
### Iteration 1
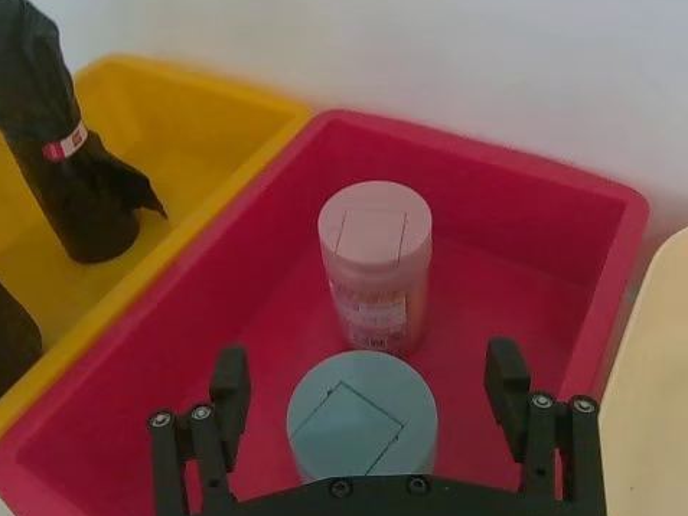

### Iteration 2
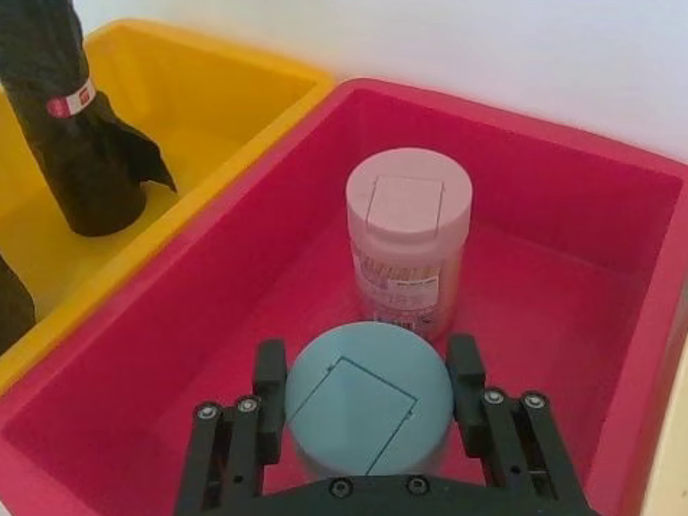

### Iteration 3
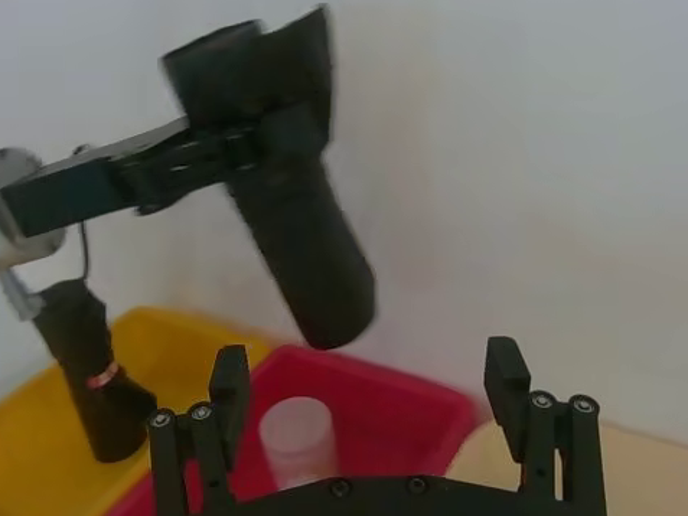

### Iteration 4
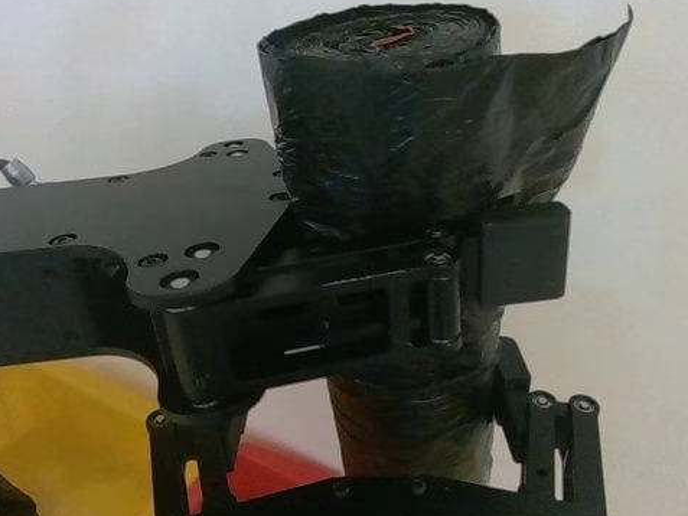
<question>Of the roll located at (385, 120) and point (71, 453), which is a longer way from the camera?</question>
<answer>point (71, 453)</answer>
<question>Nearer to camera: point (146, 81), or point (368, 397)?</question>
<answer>point (368, 397)</answer>
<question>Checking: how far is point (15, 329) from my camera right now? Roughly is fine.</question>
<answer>about 11cm</answer>
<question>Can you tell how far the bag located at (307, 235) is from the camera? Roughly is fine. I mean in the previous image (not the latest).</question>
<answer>about 26cm</answer>
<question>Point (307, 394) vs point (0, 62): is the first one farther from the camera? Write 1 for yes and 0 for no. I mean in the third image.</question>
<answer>0</answer>
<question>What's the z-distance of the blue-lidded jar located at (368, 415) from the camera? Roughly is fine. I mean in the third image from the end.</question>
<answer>about 15cm</answer>
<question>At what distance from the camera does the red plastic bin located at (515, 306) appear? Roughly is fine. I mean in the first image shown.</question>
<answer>about 31cm</answer>
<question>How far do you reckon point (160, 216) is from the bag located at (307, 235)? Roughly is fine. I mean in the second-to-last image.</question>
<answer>about 32cm</answer>
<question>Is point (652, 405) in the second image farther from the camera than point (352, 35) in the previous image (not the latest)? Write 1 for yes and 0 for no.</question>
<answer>0</answer>
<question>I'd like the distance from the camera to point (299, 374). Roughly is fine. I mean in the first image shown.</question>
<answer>about 29cm</answer>
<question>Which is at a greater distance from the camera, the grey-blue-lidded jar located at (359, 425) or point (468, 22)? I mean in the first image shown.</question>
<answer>point (468, 22)</answer>
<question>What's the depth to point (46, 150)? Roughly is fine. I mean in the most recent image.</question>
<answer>about 36cm</answer>
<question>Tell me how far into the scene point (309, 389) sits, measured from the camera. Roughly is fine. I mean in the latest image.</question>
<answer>about 34cm</answer>
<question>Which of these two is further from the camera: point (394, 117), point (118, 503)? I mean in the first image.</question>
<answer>point (394, 117)</answer>
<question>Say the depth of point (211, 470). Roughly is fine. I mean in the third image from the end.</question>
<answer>about 13cm</answer>
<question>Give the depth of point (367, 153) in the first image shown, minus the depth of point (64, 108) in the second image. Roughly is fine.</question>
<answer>6cm</answer>
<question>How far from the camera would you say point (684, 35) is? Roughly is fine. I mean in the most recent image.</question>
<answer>about 19cm</answer>
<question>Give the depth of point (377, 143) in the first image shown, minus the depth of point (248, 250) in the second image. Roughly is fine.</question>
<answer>6cm</answer>
